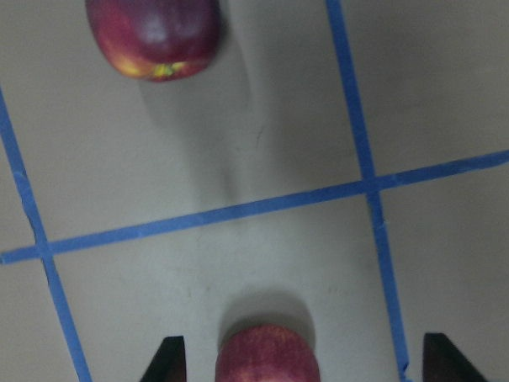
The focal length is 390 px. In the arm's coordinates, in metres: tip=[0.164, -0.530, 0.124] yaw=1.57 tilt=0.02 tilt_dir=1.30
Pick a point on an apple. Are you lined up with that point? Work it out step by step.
Apple: at (266, 365)
Going straight down, the gripper lands at: (286, 261)
Gap right in the picture ~ -0.016 m
Gap up in the picture ~ -0.058 m
Picture right, in the arm's axes = (cos(yaw), sin(yaw)) = (cos(1.57), sin(1.57)) = (0.001, 1.000)
Picture up, in the arm's axes = (-sin(yaw), cos(yaw)) = (-1.000, 0.001)
Move = gap right * picture right + gap up * picture up = -0.016 * (0.001, 1.000) + (-0.058) * (-1.000, 0.001) = (0.058, -0.016) m
Goal = tip + move = (0.164, -0.530) + (0.058, -0.016) = (0.222, -0.546) m
Distance to move = sqrt(0.058**2 + (-0.016)**2) = 0.060 m
Lined up (within 0.02 m)? 0.060 >= 0.02, so no
